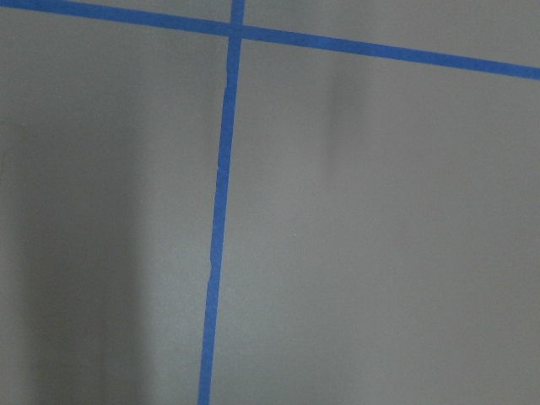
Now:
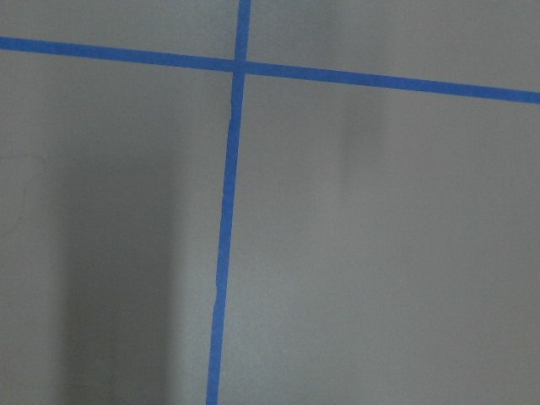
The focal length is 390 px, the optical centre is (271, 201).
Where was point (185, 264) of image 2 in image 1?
[178, 239]
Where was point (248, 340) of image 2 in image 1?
[242, 315]
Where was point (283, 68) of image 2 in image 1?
[282, 34]
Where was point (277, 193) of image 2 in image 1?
[273, 167]
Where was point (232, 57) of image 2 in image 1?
[228, 20]
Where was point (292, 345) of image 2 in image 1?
[286, 319]
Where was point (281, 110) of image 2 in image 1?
[279, 79]
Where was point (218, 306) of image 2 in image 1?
[212, 282]
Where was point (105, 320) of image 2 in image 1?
[94, 297]
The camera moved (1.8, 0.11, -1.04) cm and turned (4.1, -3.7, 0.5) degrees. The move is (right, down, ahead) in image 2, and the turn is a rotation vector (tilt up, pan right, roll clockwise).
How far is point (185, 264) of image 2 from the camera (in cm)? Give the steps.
In image 1: (178, 239)
Lens distortion: small
Corrected for the turn = (178, 239) rotated by (-4.1, 3.7, -0.5) degrees = (204, 267)
Parallax in x = 204 - 185 = 19 px
Pixels from centre = 204 - 271 = -67 px
Depth = (focal length * move right - pixels from centre * move ahead) / parallax = (390 * 1.8 - (-67) * (-1.04)) / 19 = (702 - 69.68) / 19 = 632.32 / 19 = 33.3 cm
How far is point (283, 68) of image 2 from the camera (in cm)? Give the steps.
In image 1: (282, 34)
Lens distortion: small
Corrected for the turn = (282, 34) rotated by (-4.1, 3.7, -0.5) degrees = (305, 65)
Parallax in x = 305 - 283 = 22 px
Pixels from centre = 305 - 271 = 34 px
Depth = (focal length * move right - pixels from centre * move ahead) / parallax = (390 * 1.8 - 34 * (-1.04)) / 22 = (702 - (-35.36)) / 22 = 737.36 / 22 = 33.5 cm
